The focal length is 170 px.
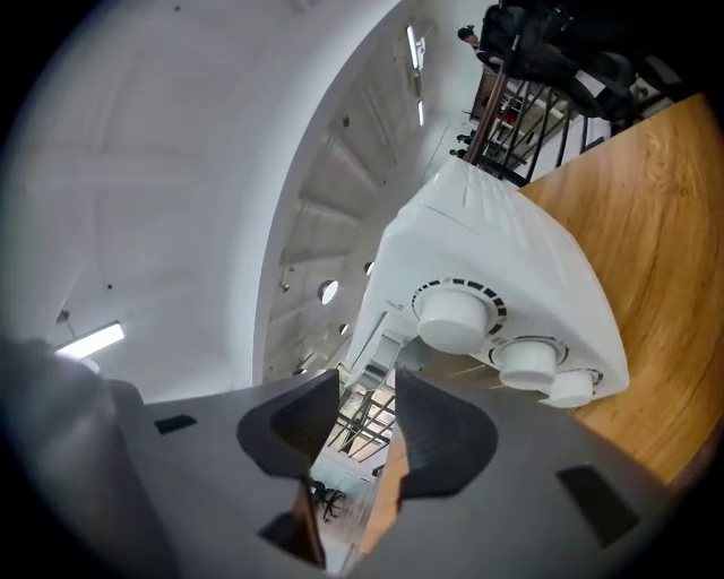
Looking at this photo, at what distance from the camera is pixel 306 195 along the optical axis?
300.1 cm

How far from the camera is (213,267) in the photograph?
1.697 metres

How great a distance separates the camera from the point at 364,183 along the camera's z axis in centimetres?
440.2

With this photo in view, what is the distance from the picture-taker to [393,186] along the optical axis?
4996mm

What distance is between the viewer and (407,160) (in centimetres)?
462.3

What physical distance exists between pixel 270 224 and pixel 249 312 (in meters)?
0.968

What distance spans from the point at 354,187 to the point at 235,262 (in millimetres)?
3722

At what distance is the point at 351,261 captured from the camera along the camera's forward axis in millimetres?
5857

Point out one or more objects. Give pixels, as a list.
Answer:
- door handle [379, 351]

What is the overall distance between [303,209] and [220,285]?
7.201 feet

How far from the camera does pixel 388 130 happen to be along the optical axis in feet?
12.151

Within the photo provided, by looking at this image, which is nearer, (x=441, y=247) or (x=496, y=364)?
(x=441, y=247)

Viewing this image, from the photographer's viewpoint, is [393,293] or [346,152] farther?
[346,152]

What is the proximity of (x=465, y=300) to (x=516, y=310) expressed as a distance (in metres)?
0.027

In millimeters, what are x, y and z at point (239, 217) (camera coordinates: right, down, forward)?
(-1232, -686, 1376)

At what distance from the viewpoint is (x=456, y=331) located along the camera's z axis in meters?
0.091

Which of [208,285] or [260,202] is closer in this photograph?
[260,202]

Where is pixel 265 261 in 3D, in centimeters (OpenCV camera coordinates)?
(-88.0, -23.0, 136.5)
